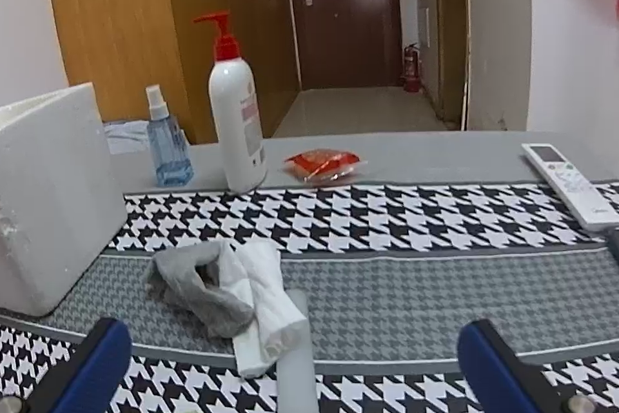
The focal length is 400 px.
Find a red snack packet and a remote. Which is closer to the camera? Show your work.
Red snack packet: pixel (312, 166), depth ≈ 44.0 cm
Remote: pixel (577, 191), depth ≈ 32.8 cm
Depths: 32.8 < 44.0
Closer to the camera: remote
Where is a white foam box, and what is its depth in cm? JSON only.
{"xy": [15, 201], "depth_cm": 25.5}
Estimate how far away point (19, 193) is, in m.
0.26
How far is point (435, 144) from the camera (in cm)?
50.5
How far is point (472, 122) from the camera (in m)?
1.92
